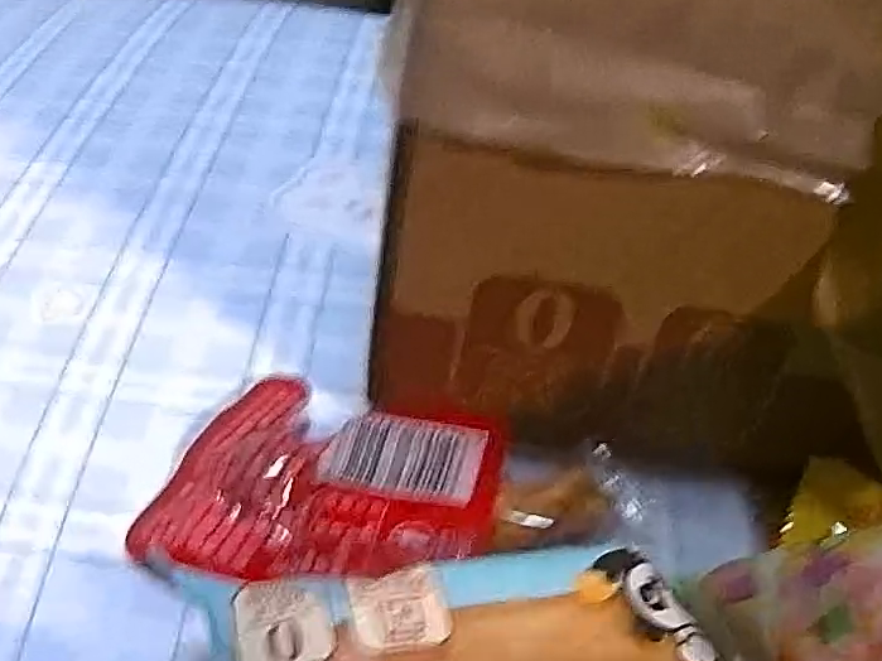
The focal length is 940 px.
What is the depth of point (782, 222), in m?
0.194
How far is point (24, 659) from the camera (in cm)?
17.9
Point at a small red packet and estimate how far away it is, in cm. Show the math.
Location: (264, 497)
Edge pixels: (180, 464), (493, 517)
Size in the image = sqrt((493 - 180)^2 + (517 - 464)^2) = 317 px
Actual size ≈ 7.5 cm
Depth = focal length * actual size / size in the image = 940 * 7.5 / 317 = 22.2 cm
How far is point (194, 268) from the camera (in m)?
0.274
